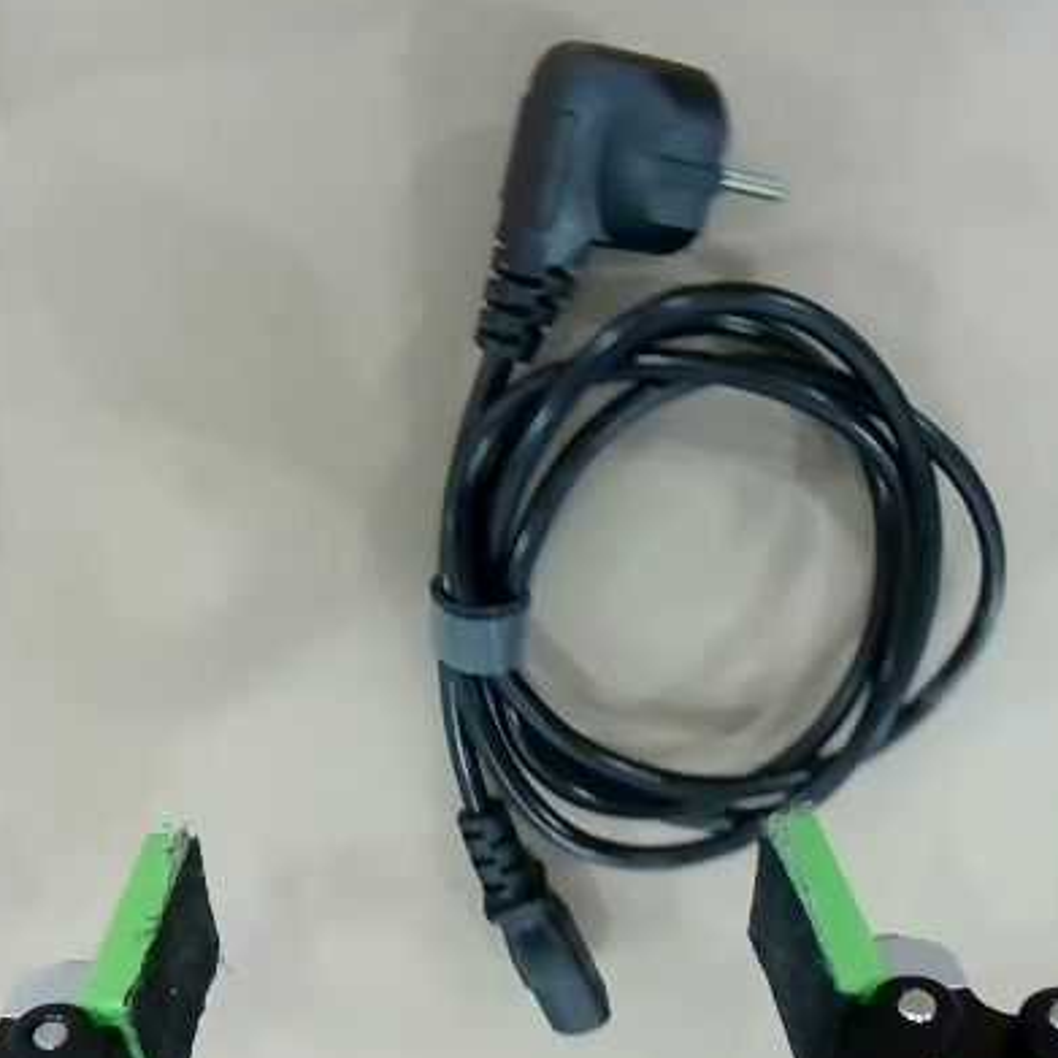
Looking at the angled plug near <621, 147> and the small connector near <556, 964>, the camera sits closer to the angled plug.
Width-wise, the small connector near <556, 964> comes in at 1.8 cm.
